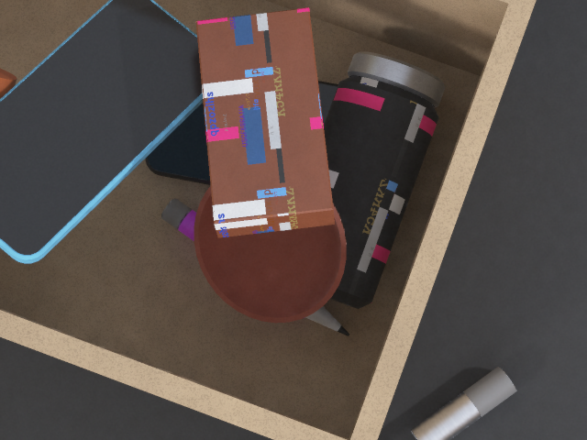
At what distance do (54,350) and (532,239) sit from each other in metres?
0.319

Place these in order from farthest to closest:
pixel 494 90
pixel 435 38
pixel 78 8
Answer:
pixel 78 8 > pixel 435 38 > pixel 494 90

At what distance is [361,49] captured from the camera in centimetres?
96.9

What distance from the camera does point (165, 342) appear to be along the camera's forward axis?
3.113ft

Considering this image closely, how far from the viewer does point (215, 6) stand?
0.975m

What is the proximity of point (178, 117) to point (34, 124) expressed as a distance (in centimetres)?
7.6

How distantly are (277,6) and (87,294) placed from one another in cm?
21.3

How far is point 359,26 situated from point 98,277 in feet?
0.721

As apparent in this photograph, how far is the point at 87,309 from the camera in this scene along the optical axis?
953mm

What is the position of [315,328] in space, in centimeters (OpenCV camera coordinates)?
(1.3, 6.6, 94.7)

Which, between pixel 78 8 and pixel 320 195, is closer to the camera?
pixel 320 195

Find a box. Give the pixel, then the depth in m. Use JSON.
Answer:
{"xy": [263, 124], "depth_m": 0.811}

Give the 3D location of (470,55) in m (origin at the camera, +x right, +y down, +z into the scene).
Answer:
(0.104, -0.097, 0.924)

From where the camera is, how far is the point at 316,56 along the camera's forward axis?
0.969 meters

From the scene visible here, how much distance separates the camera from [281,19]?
833 mm

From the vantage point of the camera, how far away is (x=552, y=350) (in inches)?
37.16

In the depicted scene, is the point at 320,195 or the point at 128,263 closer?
the point at 320,195

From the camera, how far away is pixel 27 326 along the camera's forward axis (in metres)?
0.785
